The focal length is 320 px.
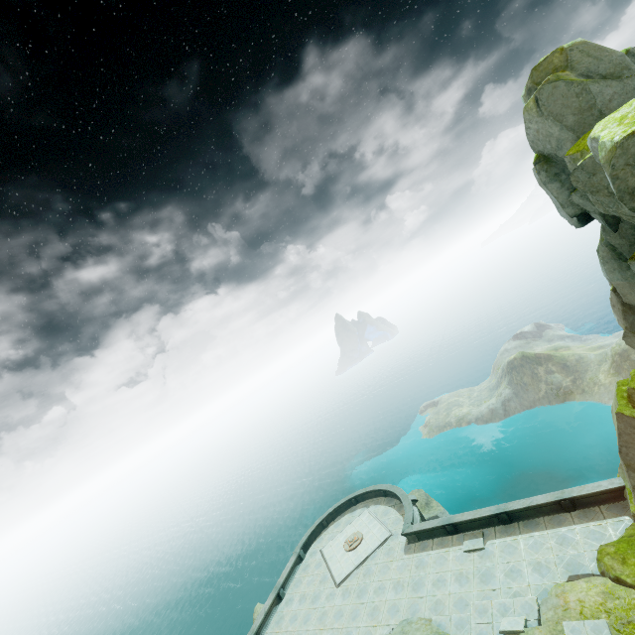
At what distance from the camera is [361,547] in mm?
26375

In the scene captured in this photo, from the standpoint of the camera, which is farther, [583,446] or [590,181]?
[583,446]

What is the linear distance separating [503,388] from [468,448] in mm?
11751

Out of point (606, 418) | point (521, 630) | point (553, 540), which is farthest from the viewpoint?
point (606, 418)

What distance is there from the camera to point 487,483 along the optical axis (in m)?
45.0

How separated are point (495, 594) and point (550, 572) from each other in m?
3.02

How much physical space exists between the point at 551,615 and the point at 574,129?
792 inches

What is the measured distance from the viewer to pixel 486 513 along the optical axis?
68.6 feet

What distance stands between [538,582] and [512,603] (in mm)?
1716

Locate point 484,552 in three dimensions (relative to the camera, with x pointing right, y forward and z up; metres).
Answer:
(10.27, 19.50, -14.41)

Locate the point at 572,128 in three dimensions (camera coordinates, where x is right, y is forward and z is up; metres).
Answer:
(8.83, 10.98, 6.53)

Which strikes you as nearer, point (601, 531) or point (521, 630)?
point (521, 630)

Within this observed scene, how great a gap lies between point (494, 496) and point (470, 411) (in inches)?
649

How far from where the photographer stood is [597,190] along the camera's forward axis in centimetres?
877

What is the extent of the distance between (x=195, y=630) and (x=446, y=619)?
6269cm

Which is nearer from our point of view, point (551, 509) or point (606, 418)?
point (551, 509)

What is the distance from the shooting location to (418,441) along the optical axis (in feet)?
202

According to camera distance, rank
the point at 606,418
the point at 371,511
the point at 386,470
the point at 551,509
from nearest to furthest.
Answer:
the point at 551,509 < the point at 371,511 < the point at 606,418 < the point at 386,470

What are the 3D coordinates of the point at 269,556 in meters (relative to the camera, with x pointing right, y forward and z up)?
(-10.58, 69.81, -52.47)

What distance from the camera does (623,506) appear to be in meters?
17.1

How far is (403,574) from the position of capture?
70.6ft

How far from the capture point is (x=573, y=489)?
18734mm

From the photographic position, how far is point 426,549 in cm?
2238
